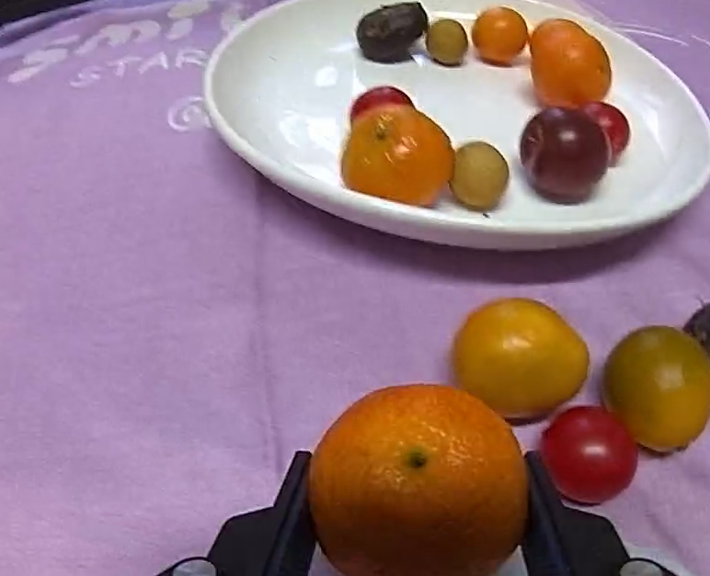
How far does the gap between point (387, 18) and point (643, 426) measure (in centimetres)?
26.1

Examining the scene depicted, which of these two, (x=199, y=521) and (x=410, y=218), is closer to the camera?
(x=199, y=521)

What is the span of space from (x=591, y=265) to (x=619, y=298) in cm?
1.9

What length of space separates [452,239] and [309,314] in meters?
0.06

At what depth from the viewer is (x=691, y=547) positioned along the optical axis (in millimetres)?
140

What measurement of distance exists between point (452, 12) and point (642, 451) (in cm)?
30.1

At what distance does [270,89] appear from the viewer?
0.28 meters

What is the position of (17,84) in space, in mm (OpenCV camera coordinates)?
(-235, -143, 323)

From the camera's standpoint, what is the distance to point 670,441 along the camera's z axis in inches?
5.91

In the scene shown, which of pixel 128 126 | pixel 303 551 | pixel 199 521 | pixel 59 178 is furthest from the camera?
pixel 128 126

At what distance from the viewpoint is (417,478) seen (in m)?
0.09

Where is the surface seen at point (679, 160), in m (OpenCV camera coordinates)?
(0.155, -0.065, 0.238)

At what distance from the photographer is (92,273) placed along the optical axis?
21.3cm

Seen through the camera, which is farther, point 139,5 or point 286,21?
point 139,5

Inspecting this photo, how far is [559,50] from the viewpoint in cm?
26.1

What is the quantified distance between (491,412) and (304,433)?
0.261 feet

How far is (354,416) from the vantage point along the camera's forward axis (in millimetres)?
107

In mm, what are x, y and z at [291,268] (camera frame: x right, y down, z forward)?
(-24, -7, 214)

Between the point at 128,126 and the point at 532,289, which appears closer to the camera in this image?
the point at 532,289

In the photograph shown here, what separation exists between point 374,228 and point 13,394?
14.7cm

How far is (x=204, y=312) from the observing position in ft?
0.66

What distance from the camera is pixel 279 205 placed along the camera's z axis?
0.778ft

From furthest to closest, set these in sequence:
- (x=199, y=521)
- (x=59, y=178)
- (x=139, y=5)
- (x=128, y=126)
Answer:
(x=139, y=5) → (x=128, y=126) → (x=59, y=178) → (x=199, y=521)
